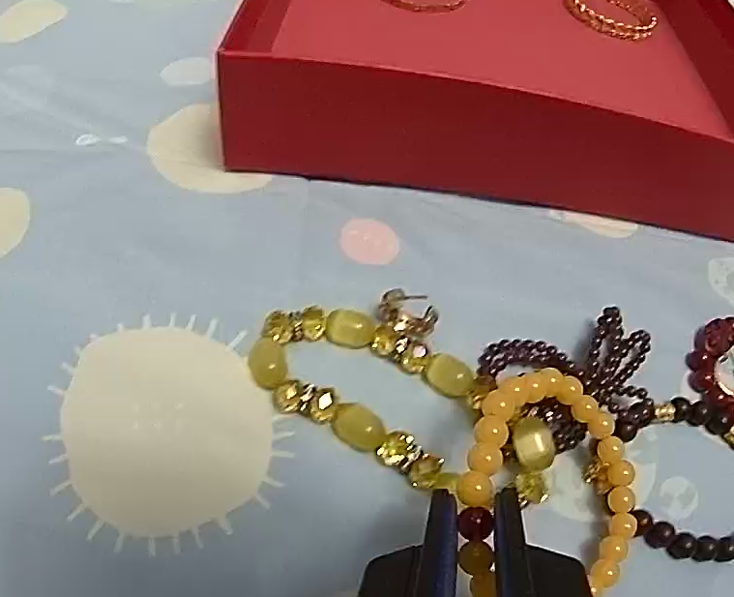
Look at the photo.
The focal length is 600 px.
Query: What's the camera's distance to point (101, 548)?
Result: 13.1 cm
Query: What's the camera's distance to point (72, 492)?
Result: 13.8 cm
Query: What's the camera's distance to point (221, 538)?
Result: 13.7 cm
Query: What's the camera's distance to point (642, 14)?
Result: 32.5 cm
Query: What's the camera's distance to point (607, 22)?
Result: 29.9 cm
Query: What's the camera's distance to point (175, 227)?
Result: 18.8 cm
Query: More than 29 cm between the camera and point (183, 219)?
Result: no
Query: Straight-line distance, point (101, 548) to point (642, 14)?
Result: 39.6 cm
